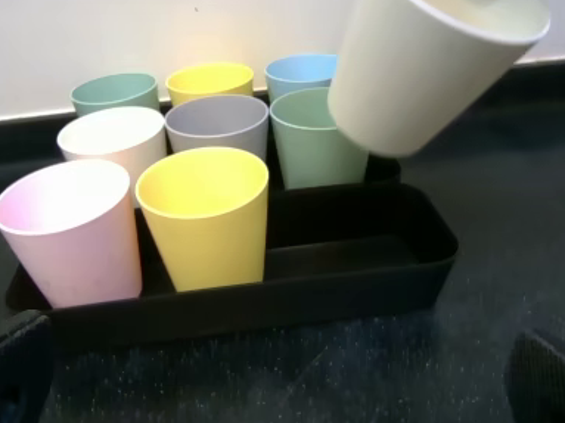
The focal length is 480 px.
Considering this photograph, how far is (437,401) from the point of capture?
0.834 feet

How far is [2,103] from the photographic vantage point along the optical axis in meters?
0.522

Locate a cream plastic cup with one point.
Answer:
(435,46)

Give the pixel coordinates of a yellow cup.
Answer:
[208,210]

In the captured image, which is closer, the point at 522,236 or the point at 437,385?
the point at 437,385

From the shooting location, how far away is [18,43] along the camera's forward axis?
19.35 inches

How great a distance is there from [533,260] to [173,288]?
253 mm

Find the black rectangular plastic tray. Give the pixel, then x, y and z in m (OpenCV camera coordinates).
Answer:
(281, 283), at (-0.001, 0.041, 0.273)

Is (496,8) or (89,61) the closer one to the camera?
(496,8)

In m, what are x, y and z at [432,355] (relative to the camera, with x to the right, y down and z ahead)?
(0.086, 0.083, 0.279)

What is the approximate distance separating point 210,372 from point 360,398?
85 millimetres

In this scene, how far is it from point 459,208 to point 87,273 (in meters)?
0.295

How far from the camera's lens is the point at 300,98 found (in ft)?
1.351

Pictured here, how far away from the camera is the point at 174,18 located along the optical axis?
0.494m

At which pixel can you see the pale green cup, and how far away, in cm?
[303,136], 35.4 cm

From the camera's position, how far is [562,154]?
475 millimetres

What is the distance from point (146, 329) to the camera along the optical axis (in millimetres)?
280

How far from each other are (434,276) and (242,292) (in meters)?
0.112

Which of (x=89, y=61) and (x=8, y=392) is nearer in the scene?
(x=8, y=392)

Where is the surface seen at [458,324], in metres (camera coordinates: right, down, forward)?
(0.107, 0.069, 0.298)

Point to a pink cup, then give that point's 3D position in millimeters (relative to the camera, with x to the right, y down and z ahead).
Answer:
(67, 233), at (-114, 12, 247)

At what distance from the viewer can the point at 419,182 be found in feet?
1.449
